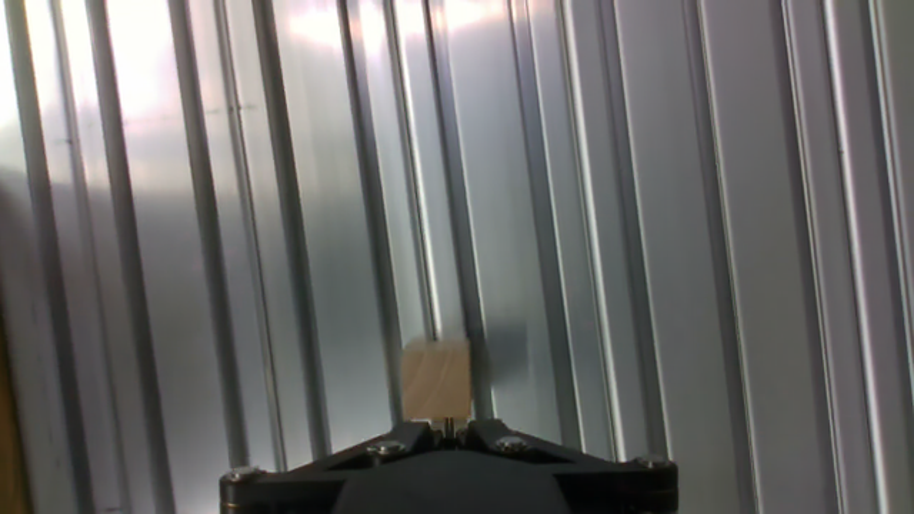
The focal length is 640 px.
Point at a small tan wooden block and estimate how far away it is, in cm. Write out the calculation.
Pixel: (436, 359)
Edges: (402, 379), (469, 379)
Size in pixels = 469 - 402 = 67 px
True size ≈ 3.0 cm
Depth = focal length * true size / size in pixels = 640 * 3.0 / 67 = 28.7 cm
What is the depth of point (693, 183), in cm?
30.6
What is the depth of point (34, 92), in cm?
31.4
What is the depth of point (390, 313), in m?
0.312
